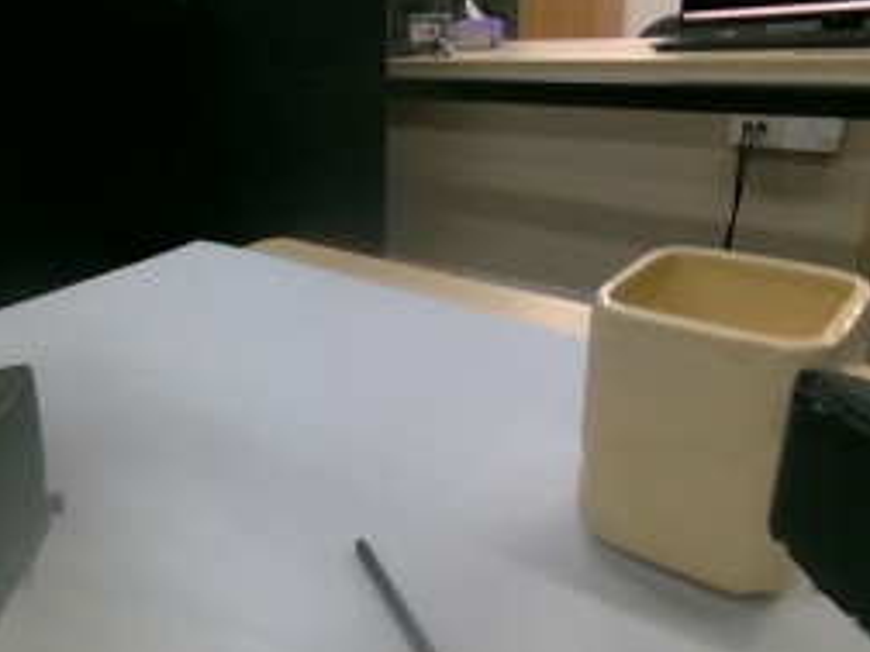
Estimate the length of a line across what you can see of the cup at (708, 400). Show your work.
Physical size: about 12.9 cm
Edges: (667, 567), (745, 255)
Apparent size = sqrt((745 - 667)^2 + (567 - 255)^2) = 322 px
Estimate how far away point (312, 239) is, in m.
1.434
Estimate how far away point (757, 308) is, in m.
0.306
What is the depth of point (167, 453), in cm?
40.6
